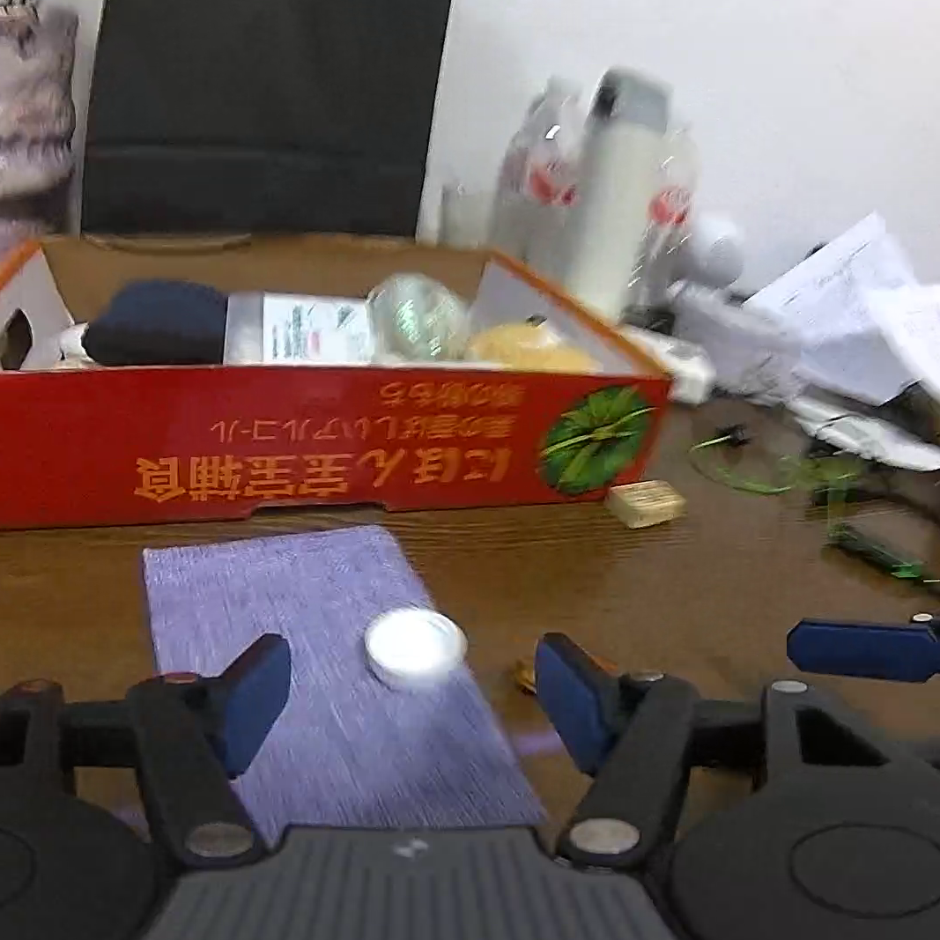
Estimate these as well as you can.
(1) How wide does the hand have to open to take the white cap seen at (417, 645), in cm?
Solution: 3.4 cm.
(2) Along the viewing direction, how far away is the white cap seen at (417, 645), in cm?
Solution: 20.8 cm.
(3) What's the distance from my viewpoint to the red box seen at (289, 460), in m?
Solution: 0.257 m.
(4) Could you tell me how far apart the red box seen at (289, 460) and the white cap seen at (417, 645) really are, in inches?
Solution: 3.7 in.
